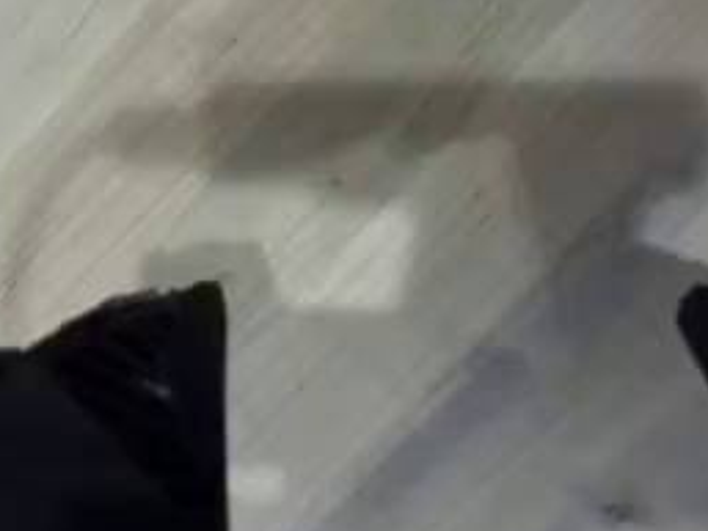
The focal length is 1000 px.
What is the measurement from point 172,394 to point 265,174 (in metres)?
0.14

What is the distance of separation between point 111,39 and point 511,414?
6.30 inches

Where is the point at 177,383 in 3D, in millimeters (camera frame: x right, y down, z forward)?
(-29, 19, 163)

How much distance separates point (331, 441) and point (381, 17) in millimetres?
124

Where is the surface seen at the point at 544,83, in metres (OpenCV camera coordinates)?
(0.053, -0.051, 0.289)

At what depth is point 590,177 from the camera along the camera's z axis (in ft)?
0.96

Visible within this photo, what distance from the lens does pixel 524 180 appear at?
292 mm

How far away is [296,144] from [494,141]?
5.6 centimetres

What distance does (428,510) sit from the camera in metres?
0.30

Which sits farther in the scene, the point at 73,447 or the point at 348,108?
the point at 348,108

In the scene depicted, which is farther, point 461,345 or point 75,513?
point 461,345

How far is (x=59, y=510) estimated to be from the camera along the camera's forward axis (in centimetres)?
12.6

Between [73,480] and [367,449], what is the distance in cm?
17.6

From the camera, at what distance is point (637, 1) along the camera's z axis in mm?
287

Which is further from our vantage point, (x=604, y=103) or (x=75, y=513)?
(x=604, y=103)

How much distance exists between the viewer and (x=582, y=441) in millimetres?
298

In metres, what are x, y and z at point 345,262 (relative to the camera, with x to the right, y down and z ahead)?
(-0.003, -0.001, 0.295)

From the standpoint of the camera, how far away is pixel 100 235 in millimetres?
295

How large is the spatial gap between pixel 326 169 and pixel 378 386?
0.215ft

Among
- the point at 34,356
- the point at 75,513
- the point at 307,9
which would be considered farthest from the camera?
the point at 307,9

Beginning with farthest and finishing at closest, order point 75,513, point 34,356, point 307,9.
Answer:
point 307,9 > point 34,356 > point 75,513

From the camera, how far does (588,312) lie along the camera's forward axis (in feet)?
0.97

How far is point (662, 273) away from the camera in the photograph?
0.964 ft
